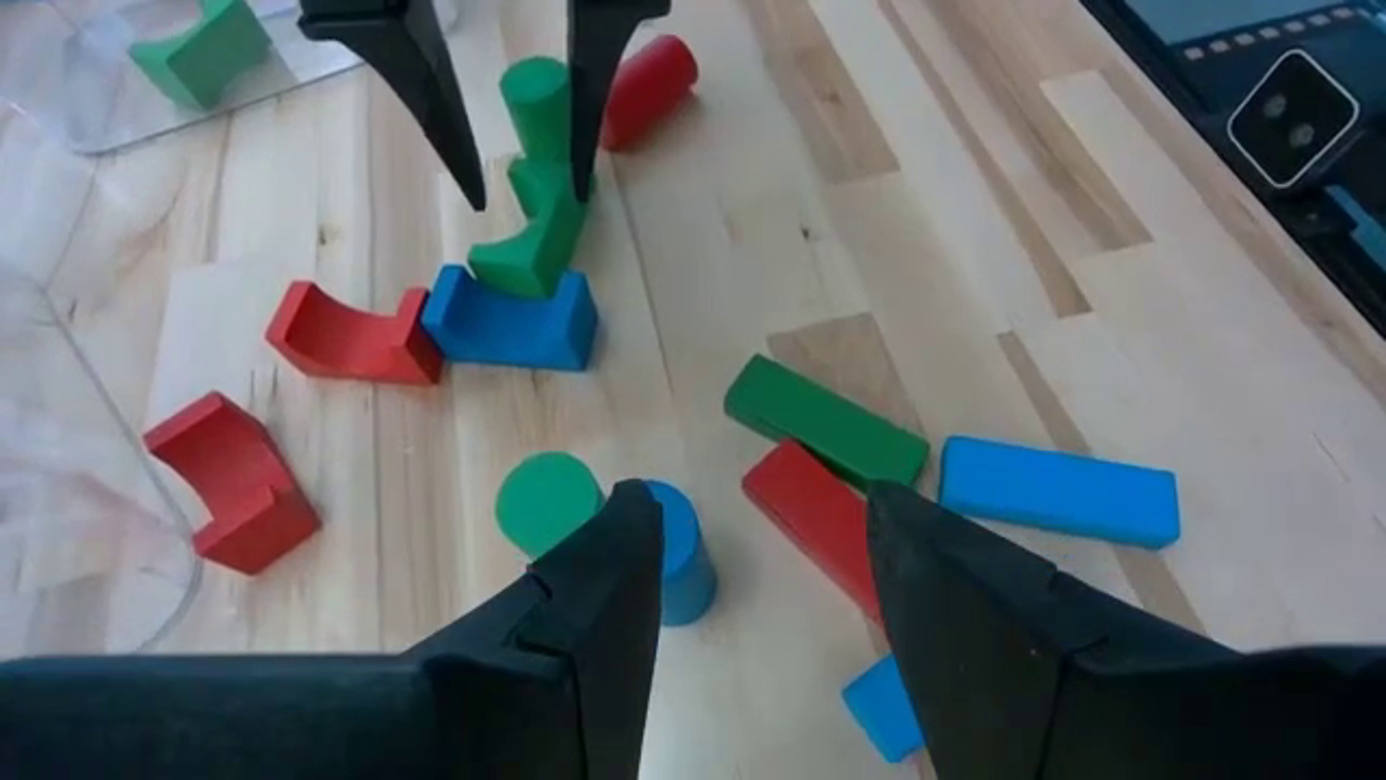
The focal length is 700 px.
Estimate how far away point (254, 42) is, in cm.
39.8
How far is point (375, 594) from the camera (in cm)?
25.1
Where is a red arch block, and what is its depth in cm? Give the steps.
Location: (343, 343)
Opposite edges: (269, 328), (429, 337)
Apparent size = √((429 - 269)² + (337 - 328)²) = 160 px
Real size ≈ 6.4 cm
Depth = focal length · real size / apparent size = 700 · 6.4 / 160 = 28.0 cm
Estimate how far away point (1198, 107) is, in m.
0.34
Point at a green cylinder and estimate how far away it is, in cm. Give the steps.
Location: (535, 89)
Opposite edges: (534, 57), (534, 159)
Apparent size = 159 - 57 = 102 px
Real size ≈ 4.1 cm
Depth = focal length · real size / apparent size = 700 · 4.1 / 102 = 28.1 cm
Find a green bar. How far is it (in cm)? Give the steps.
Location: (782, 404)
Opposite edges: (735, 382), (918, 477)
Apparent size = √((918 - 735)² + (477 - 382)²) = 206 px
Real size ≈ 7.5 cm
Depth = focal length · real size / apparent size = 700 · 7.5 / 206 = 25.5 cm
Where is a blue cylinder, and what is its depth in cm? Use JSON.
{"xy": [689, 575], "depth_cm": 19.7}
